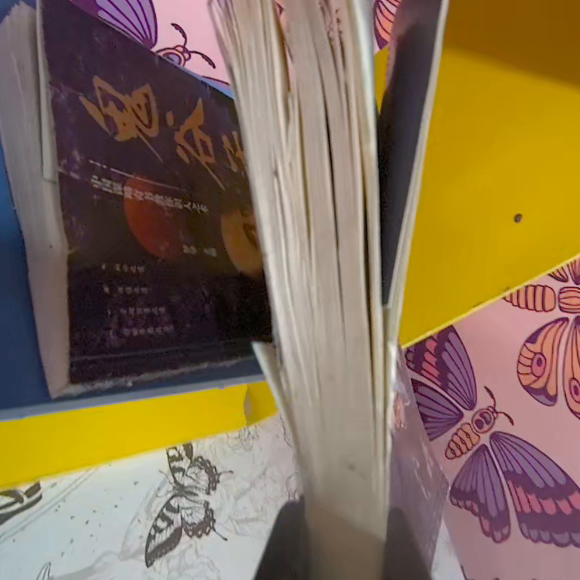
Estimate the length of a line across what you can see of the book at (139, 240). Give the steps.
Actual size: about 14.7 cm
Edges: (98, 18), (164, 376)
Size in the image = sqrt((164 - 98)^2 + (376 - 18)^2) = 364 px
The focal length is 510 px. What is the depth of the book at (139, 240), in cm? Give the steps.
Depth = focal length * actual size / size in the image = 510 * 14.7 / 364 = 20.6 cm
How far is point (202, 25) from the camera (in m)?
0.454
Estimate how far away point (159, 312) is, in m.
0.205
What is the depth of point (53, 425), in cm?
30.1
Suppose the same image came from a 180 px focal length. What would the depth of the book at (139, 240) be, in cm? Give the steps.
Depth = focal length * actual size / size in the image = 180 * 14.7 / 364 = 7.3 cm
